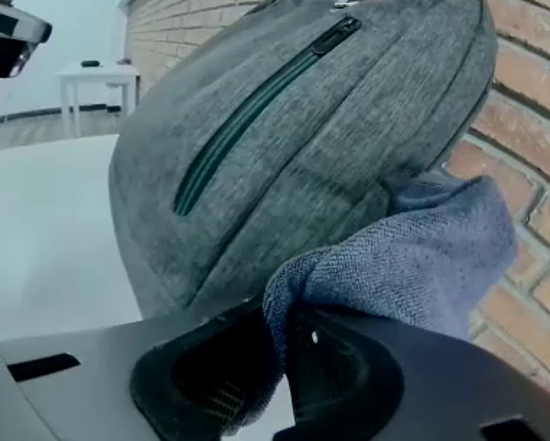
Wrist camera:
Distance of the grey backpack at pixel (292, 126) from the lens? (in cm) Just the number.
9.7
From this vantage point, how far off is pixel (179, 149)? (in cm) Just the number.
11.2
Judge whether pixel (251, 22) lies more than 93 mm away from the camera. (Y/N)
Y
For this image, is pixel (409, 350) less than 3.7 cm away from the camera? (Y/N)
N
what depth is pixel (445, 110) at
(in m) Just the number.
0.095
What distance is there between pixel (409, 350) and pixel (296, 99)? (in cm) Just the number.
11.3
